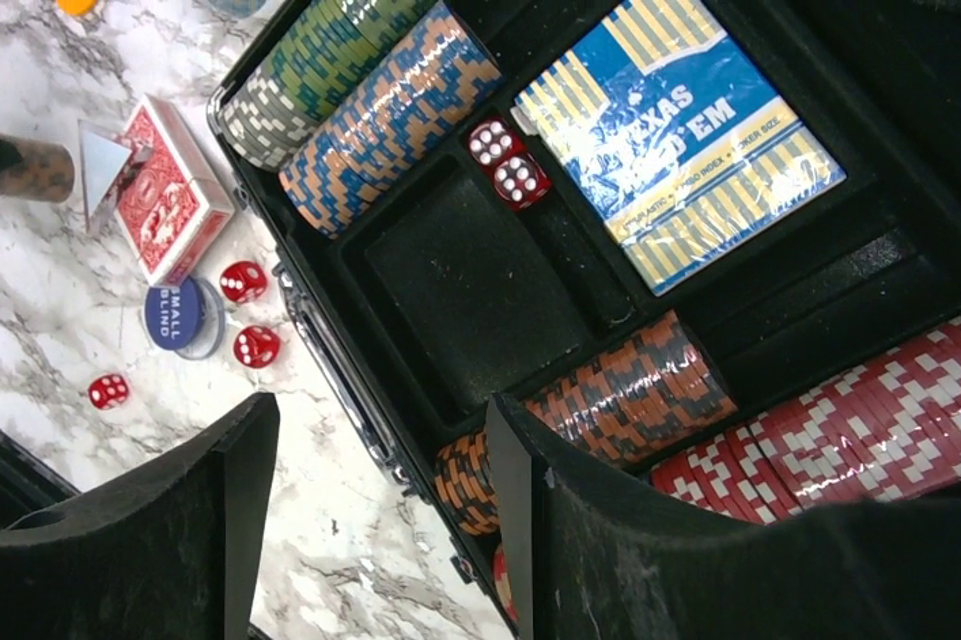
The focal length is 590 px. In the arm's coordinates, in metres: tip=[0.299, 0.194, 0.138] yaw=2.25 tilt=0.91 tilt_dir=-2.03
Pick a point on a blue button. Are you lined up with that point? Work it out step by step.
Blue button: at (176, 315)
Where the gripper would land if lowered straight down: (524, 356)
Gap right in the image ≈ -0.206 m
Gap up in the image ≈ 0.015 m
Image right, in the arm's axes = (cos(yaw), sin(yaw)) = (cos(2.25), sin(2.25)) = (-0.628, 0.778)
Image up, in the arm's axes = (-sin(yaw), cos(yaw)) = (-0.778, -0.628)
Move = gap right × image right + gap up × image up = -0.206 × (-0.628, 0.778) + 0.015 × (-0.778, -0.628) = (0.118, -0.170) m
New position = tip + move = (0.299, 0.194) + (0.118, -0.170) = (0.417, 0.024) m
Distance to move = √(0.118² + (-0.170)²) = 0.207 m
Lined up (within 0.02 m)? 0.207 ≥ 0.02, so no
